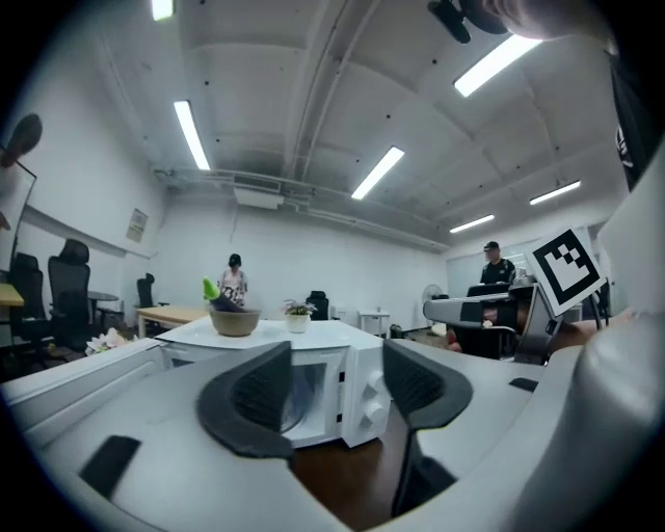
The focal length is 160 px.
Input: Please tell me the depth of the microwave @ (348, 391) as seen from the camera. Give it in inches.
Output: 10.6
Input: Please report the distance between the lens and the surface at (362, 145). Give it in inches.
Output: 98.5
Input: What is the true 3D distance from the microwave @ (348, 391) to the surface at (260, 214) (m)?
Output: 3.852
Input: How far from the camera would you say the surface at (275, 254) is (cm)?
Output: 336.3
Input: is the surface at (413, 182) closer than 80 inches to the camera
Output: no
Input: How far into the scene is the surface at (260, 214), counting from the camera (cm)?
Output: 336.6
